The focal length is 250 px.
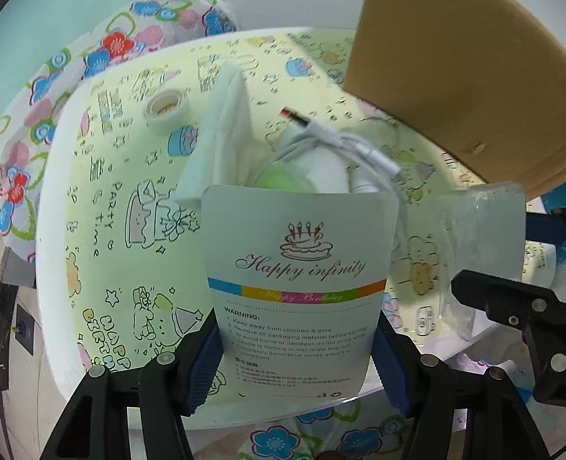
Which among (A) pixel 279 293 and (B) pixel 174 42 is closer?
(A) pixel 279 293

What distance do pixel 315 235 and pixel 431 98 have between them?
18.5 cm

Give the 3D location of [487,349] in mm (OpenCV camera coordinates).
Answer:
(169, 99, 138)

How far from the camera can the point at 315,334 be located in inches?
3.55

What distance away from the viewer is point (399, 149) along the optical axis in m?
0.202

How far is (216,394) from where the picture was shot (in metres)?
0.135

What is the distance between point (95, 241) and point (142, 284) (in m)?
0.059

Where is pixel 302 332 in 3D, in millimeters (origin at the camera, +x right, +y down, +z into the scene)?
(7, 39, 90)

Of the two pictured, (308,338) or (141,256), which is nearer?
(308,338)

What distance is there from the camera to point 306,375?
0.098 meters

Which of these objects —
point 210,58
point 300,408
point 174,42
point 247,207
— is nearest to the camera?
point 247,207

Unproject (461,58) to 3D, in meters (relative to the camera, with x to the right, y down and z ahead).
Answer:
(0.128, -0.127, 0.115)

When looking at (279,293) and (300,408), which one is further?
(300,408)

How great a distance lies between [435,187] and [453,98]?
0.081m

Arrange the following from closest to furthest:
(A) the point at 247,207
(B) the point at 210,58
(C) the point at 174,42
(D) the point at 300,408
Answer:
1. (A) the point at 247,207
2. (D) the point at 300,408
3. (B) the point at 210,58
4. (C) the point at 174,42

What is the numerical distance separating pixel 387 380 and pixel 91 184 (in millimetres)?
248

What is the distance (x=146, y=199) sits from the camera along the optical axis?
173 mm

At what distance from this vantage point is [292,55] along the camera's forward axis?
0.744ft

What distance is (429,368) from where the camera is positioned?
6.3 cm

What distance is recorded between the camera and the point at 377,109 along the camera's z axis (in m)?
0.219

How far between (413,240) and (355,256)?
4.84 inches

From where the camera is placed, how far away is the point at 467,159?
0.183m
